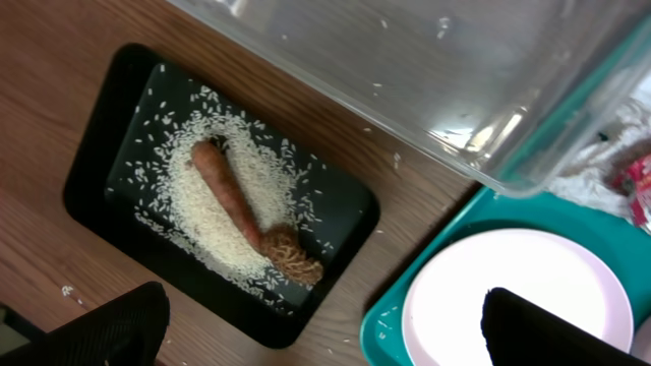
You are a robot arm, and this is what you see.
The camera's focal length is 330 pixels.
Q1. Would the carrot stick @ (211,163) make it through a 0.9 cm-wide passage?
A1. nope

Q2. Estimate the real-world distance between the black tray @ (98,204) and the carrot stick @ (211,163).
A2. roughly 14.8 cm

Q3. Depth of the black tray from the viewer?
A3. roughly 34.7 cm

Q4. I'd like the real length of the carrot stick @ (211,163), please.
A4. roughly 11.0 cm

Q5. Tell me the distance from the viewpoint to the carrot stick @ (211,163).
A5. roughly 30.4 cm

